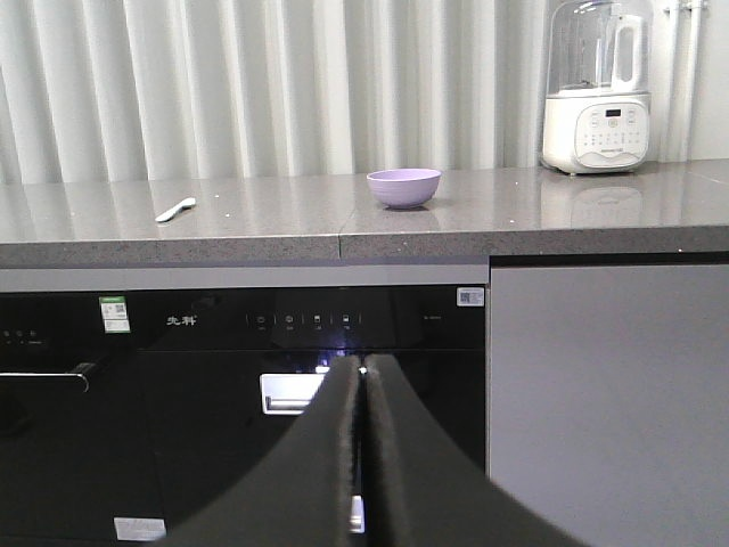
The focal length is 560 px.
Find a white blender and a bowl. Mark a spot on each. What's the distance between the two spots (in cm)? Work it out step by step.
White blender: pixel (597, 84), depth ~ 123.1 cm
Bowl: pixel (402, 188), depth ~ 96.3 cm
Gap across the image ~ 50.7 cm
Depth gap = 123.1 - 96.3 = 26.8 cm
Total distance = sqrt(gap across the image**2 + depth gap**2) = sqrt(50.7**2 + 26.8**2) = 57.3 cm
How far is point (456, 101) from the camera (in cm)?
140.9
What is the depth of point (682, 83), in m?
1.310
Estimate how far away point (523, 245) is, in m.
0.827
